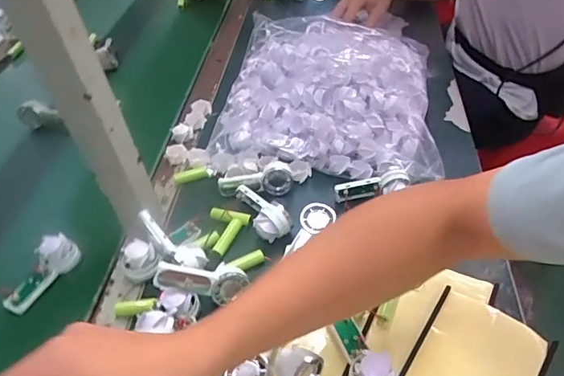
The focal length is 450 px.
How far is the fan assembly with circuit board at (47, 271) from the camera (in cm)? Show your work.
Endpoints: (68, 237), (18, 316)
Actual span ≈ 10.5 cm
Span in the image = √((68 - 18)² + (316 - 237)²) = 93 px
Depth = focal length × actual span / span in the image = 450 × 10.5 / 93 = 50.8 cm
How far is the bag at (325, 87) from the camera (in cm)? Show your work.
Endpoints: (208, 148), (437, 148)
Actual span ≈ 33.2 cm
Span in the image = 437 - 208 = 229 px
Depth = focal length × actual span / span in the image = 450 × 33.2 / 229 = 65.2 cm
